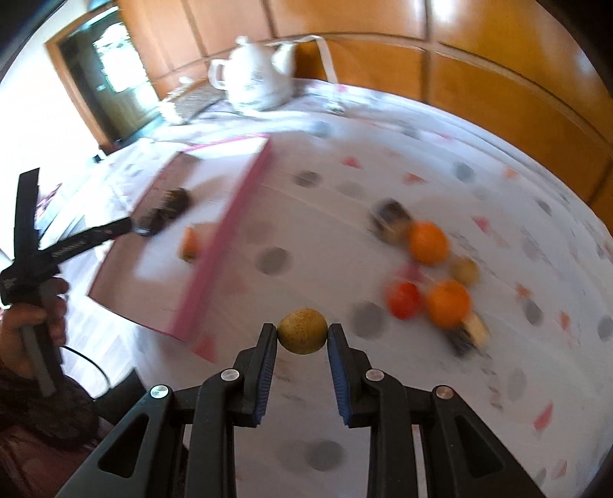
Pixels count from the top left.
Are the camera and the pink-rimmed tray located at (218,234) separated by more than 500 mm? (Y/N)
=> N.
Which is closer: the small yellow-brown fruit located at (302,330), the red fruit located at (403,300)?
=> Going with the small yellow-brown fruit.
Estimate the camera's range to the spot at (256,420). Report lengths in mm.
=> Estimated at 64 mm.
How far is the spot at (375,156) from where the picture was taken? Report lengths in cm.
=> About 29 cm from the camera.
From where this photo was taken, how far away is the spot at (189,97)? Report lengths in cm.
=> Approximately 50 cm.
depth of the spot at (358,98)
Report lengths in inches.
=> Somewhere near 15 in.
